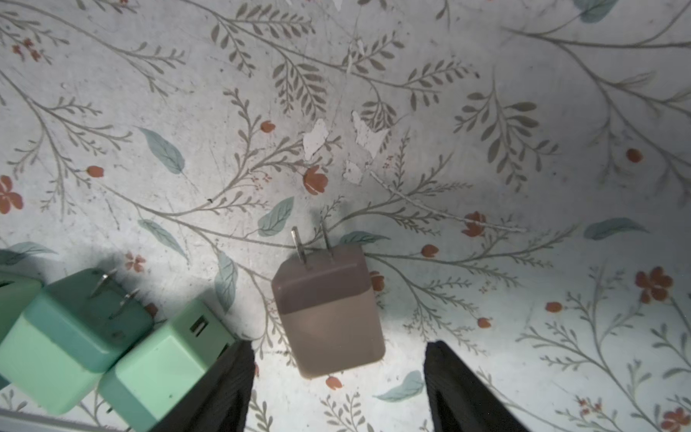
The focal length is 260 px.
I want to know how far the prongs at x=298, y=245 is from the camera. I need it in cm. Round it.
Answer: 13 centimetres.
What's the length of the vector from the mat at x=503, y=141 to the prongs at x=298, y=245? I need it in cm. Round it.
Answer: 11 centimetres.
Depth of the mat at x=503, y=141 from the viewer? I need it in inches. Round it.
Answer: 5 inches.
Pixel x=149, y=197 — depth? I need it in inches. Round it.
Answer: 5 inches.
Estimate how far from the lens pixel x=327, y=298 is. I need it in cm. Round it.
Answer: 11 centimetres.
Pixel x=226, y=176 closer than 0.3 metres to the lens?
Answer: Yep.
